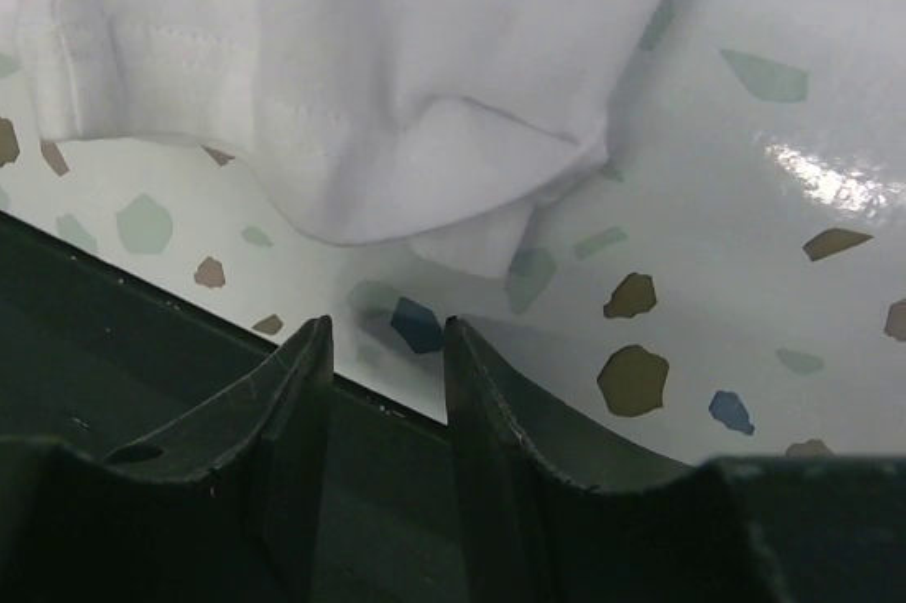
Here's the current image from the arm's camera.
Q1. Forward distance along the tool axis, fingertips to the hem at (331, 225)?
A1. 0.006 m

Q2. Relative to the hand, does the hem at (331, 225) fall on the left or right?
A2. left

